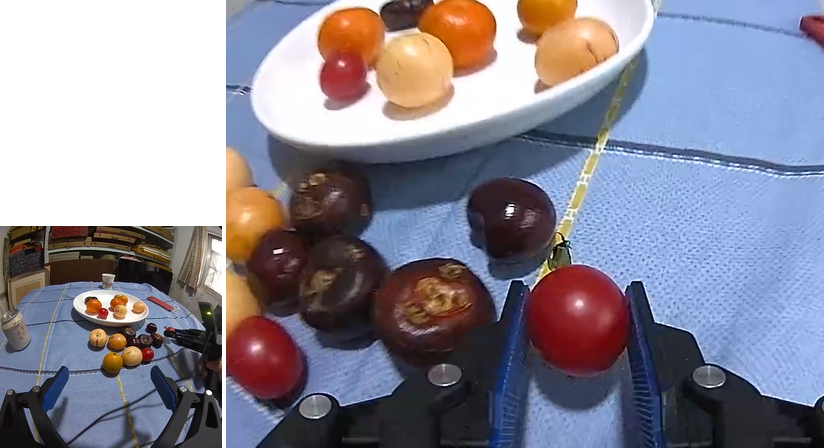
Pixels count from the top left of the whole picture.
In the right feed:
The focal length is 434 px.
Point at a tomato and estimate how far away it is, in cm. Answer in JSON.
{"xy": [579, 320], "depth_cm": 10.7}
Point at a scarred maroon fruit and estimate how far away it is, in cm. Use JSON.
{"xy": [434, 304], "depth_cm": 12.7}
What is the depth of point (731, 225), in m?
0.172
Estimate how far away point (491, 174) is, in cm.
19.6
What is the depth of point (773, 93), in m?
0.238
